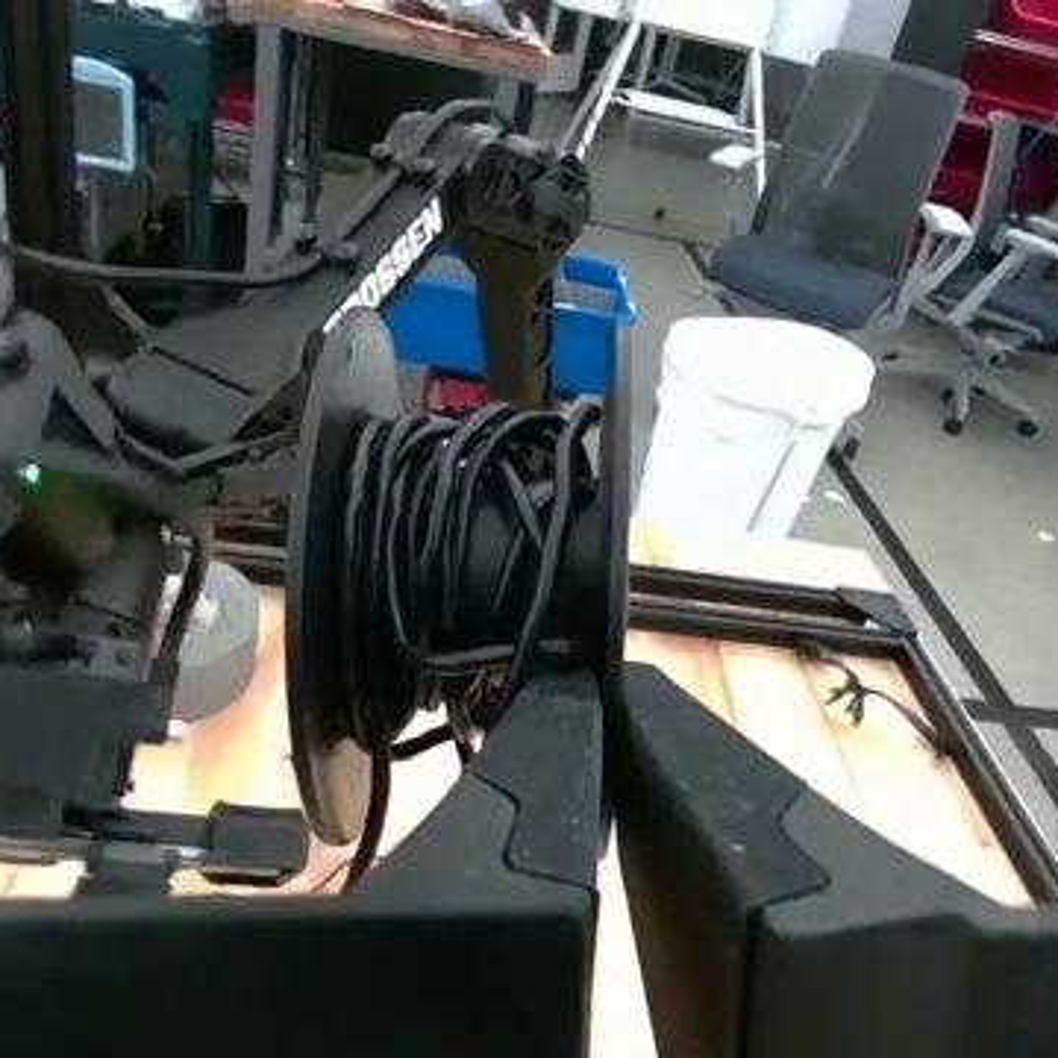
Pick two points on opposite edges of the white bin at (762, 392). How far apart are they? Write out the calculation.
Real size ≈ 37.4 cm
Edges: (655, 413), (829, 445)
Size in pixels = sqrt((829 - 655)^2 + (445 - 413)^2) = 177 px
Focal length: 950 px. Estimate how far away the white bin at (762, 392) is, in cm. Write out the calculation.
Distance = focal length * real size / size in pixels = 950 * 37.4 / 177 = 200.7 cm
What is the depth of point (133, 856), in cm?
30.8
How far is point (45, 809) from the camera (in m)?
0.300
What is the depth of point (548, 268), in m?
0.553
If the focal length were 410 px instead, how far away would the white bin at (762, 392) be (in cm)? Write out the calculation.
Distance = focal length * real size / size in pixels = 410 * 37.4 / 177 = 86.6 cm
